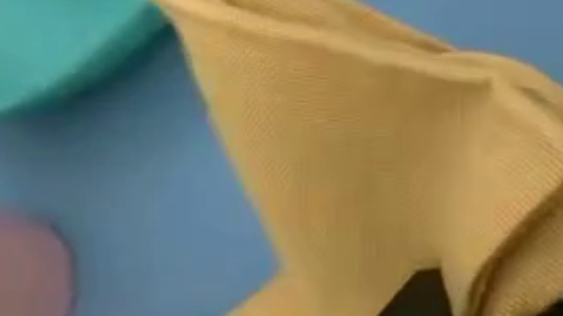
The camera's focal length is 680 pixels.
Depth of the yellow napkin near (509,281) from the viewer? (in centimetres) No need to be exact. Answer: 8cm
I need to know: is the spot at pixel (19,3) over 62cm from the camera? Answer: No
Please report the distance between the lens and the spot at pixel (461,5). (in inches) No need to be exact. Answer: 8in
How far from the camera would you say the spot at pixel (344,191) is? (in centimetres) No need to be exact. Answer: 11cm
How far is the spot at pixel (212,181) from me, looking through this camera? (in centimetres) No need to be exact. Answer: 23cm
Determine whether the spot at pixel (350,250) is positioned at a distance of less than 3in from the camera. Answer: No
